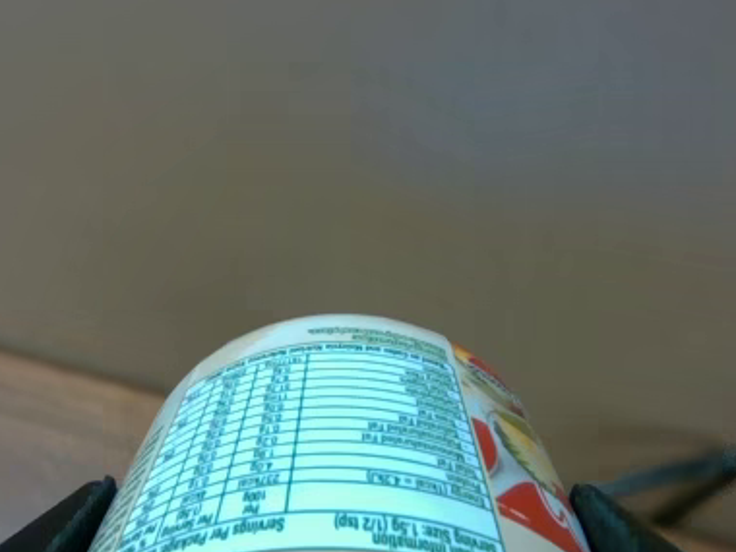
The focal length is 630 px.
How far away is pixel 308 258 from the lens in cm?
21.7

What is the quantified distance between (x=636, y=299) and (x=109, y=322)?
213 mm

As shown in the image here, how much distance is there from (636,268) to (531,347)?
4.5cm

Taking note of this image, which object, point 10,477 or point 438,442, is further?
point 10,477

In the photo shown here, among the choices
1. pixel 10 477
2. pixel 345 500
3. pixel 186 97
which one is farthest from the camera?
pixel 10 477

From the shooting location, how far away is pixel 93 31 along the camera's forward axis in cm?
18.6

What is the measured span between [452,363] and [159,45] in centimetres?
14.3

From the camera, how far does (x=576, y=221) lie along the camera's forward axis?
0.178 m

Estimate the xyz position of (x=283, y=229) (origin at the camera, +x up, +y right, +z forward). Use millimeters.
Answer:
(16, -29, 212)

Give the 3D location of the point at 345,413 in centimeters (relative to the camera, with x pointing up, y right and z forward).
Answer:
(-1.6, -0.3, 7.2)

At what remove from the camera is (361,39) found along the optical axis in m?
0.164

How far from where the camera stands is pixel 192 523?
60mm

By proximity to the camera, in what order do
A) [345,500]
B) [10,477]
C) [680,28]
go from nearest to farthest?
1. [345,500]
2. [680,28]
3. [10,477]

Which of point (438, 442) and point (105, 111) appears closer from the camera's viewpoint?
point (438, 442)

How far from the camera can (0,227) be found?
0.843 ft

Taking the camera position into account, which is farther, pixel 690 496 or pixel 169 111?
pixel 690 496

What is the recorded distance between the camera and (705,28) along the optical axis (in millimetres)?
140

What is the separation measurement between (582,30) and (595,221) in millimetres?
53

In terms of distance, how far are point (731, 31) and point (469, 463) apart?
0.122m

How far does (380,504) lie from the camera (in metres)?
0.060

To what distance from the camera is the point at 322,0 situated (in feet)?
0.528

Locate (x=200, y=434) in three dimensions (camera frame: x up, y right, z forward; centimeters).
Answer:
(-1.9, -2.0, 7.4)

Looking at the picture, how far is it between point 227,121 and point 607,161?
0.110m
